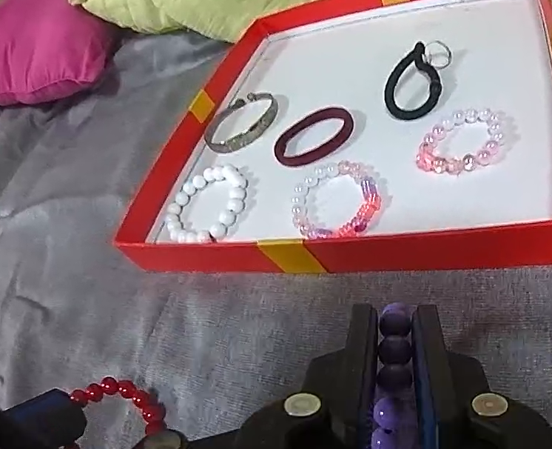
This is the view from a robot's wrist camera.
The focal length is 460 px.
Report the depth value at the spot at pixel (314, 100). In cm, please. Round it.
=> 32
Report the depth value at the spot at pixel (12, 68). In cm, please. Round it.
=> 59
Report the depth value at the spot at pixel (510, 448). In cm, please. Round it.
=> 6
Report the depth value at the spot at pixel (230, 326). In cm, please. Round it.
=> 23
